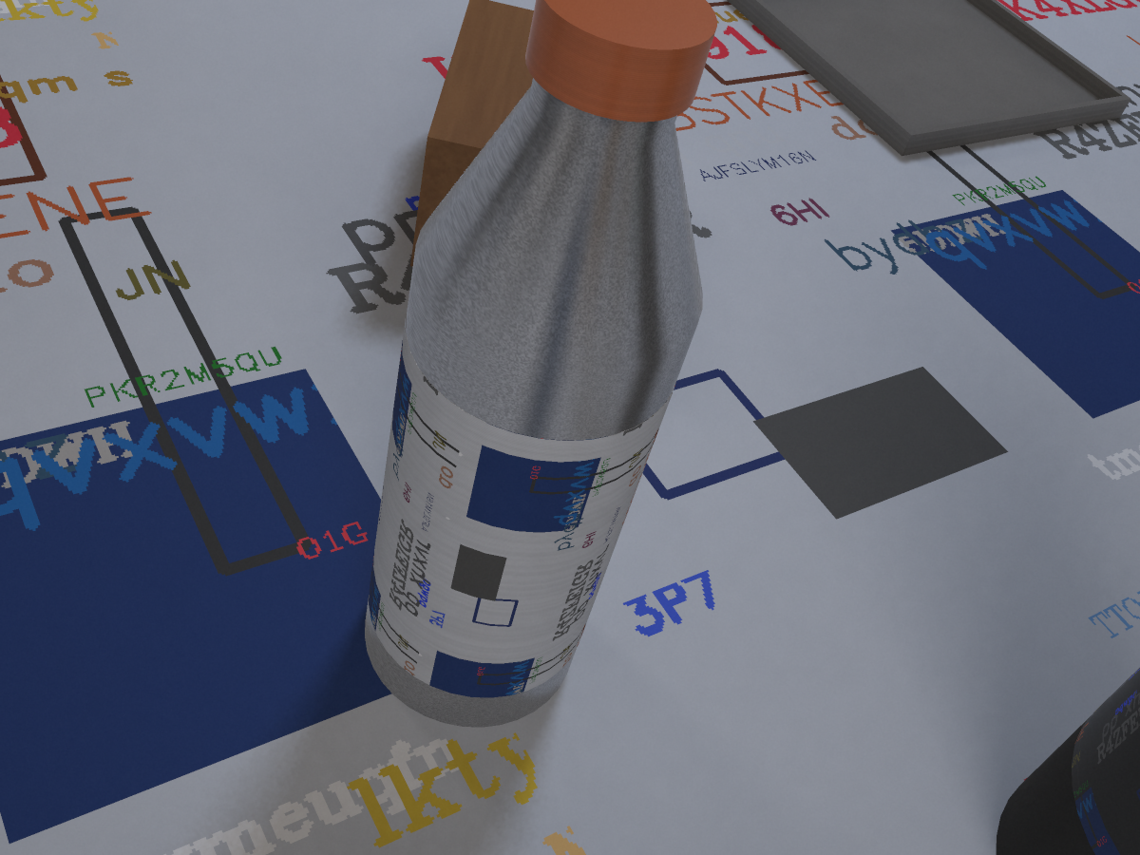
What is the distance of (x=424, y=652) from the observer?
0.282 metres

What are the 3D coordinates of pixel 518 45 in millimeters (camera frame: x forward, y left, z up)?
(440, 20, 145)

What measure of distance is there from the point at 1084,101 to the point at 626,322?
20.65 inches

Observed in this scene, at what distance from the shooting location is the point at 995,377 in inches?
17.70

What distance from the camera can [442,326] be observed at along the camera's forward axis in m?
0.216

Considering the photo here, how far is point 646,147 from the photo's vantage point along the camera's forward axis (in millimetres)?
198

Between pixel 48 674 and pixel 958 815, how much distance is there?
239mm

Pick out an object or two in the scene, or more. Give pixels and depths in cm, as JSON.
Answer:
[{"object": "bottle", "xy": [538, 364], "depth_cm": 20.9}]

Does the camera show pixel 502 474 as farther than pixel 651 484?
No

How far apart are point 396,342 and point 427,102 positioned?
155 mm

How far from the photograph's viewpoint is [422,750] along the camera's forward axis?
0.294 m

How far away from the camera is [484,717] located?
299 millimetres

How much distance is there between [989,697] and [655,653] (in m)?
0.102

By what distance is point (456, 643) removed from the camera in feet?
0.902

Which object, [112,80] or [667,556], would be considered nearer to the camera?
[667,556]

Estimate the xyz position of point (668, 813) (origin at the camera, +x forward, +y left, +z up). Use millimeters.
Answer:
(296, -25, -99)

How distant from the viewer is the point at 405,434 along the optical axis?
245 mm
